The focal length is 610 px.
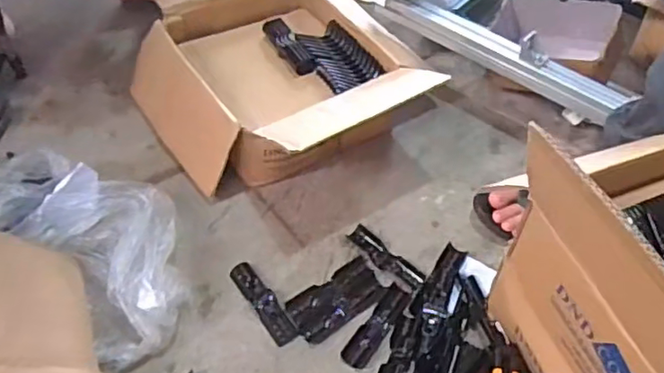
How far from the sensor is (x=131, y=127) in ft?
3.411

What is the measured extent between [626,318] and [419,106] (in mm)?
637

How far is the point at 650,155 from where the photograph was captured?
26.27 inches

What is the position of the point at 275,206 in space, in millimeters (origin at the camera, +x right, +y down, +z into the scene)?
(-84, 29, 939)

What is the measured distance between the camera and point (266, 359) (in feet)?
2.558

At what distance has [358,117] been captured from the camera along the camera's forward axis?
0.789m

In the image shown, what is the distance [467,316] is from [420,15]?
0.546 meters

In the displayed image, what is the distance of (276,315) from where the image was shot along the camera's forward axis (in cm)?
81.2

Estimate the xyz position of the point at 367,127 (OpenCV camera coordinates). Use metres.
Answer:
(0.062, -0.101, 1.023)

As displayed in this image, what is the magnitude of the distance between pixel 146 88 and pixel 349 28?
356 mm

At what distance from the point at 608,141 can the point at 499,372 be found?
1.211ft

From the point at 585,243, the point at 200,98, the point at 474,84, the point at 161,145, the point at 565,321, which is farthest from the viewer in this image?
the point at 474,84

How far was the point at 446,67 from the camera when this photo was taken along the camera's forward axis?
117.4 cm

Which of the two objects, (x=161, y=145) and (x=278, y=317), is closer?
(x=278, y=317)

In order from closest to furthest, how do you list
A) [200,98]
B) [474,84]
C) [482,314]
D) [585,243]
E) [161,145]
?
[585,243], [482,314], [200,98], [161,145], [474,84]

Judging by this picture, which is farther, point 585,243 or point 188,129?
point 188,129

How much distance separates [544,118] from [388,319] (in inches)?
20.15

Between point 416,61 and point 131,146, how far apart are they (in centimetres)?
49.9

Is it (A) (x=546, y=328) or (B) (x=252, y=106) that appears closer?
(A) (x=546, y=328)

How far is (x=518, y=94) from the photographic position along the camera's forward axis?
1.123 meters

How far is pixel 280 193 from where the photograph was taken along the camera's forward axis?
0.952 meters

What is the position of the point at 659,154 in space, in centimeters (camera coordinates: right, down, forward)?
(37.5, -3.7, 66.8)

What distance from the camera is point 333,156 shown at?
989 mm
